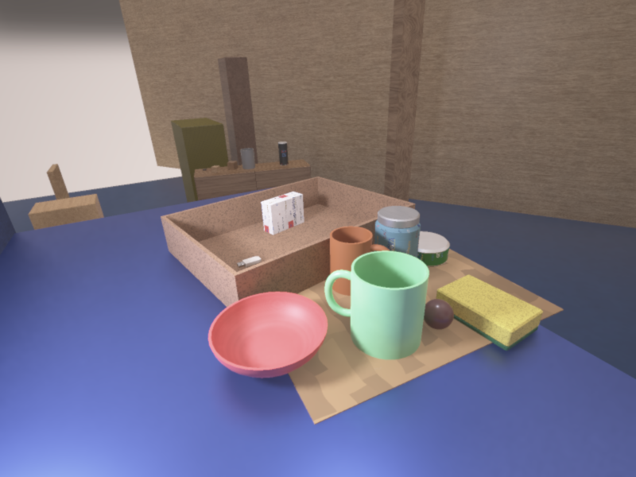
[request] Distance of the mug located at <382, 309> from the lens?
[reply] About 38.7cm
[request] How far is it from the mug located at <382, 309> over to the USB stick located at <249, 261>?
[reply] About 31.3cm
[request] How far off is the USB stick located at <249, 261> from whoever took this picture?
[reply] About 62.7cm
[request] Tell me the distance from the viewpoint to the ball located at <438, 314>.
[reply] About 44.1cm
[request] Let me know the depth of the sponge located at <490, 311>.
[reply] About 44.4cm
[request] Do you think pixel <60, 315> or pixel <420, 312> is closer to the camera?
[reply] Pixel <420, 312>
